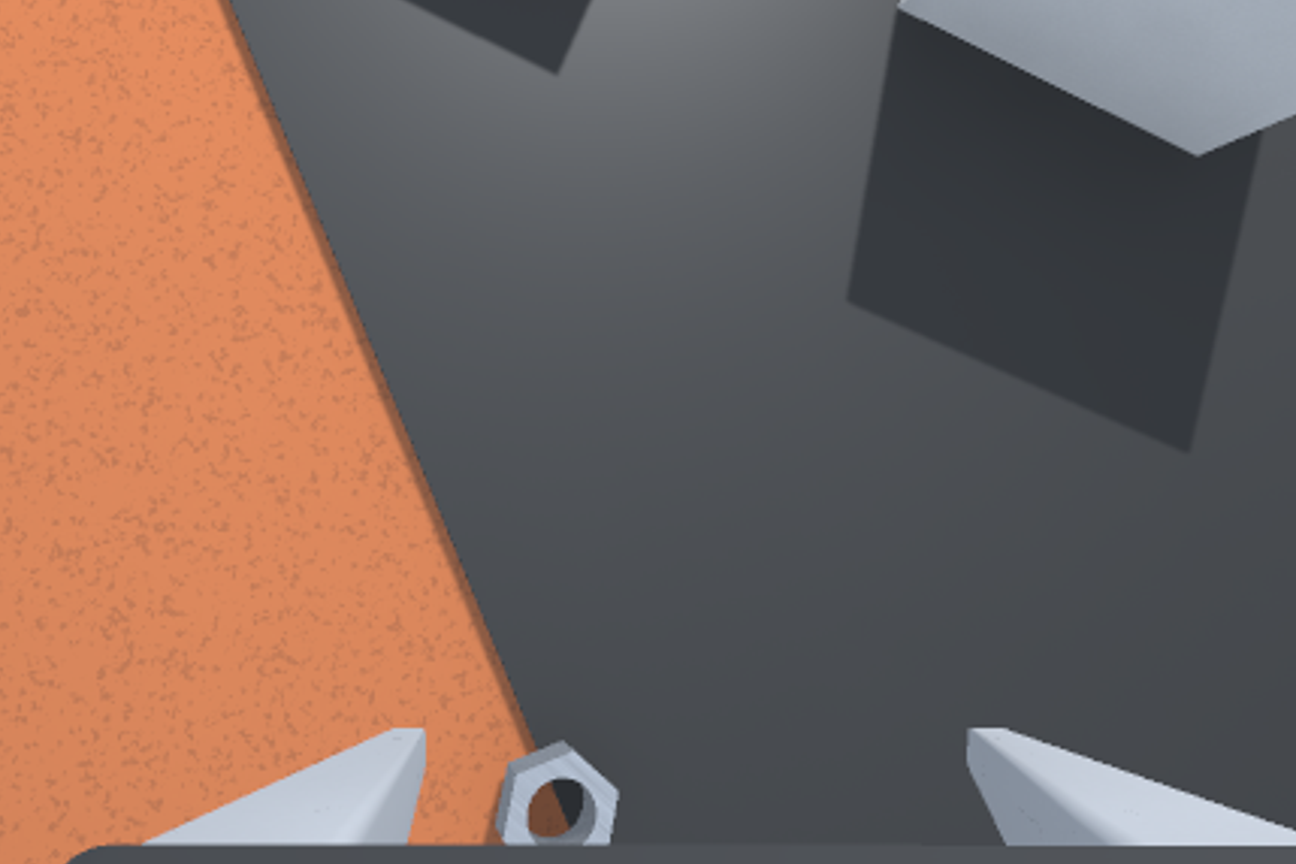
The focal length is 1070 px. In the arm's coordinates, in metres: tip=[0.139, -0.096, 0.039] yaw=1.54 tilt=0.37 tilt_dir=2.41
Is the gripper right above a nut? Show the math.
Nut: pixel (542, 768)
Spot straight below the gripper: (593, 682)
Offset right in the image ≈ -0.010 m
Offset up in the image ≈ -0.011 m
Image right, in the arm's axes = (cos(yaw), sin(yaw)) = (cos(1.54), sin(1.54)) = (0.031, 1.000)
Image up, in the arm's axes = (-sin(yaw), cos(yaw)) = (-1.000, 0.031)
Move = offset right * image right + offset up * image up = -0.010 * (0.031, 1.000) + (-0.011) * (-1.000, 0.031) = (0.011, -0.010) m
Target = tip + move = (0.139, -0.096) + (0.011, -0.010) = (0.150, -0.106) m
Length of the move = sqrt(0.011^2 + (-0.010)^2) = 0.015 m
Lined up (within 0.02 m)? 0.015 < 0.02, so yes
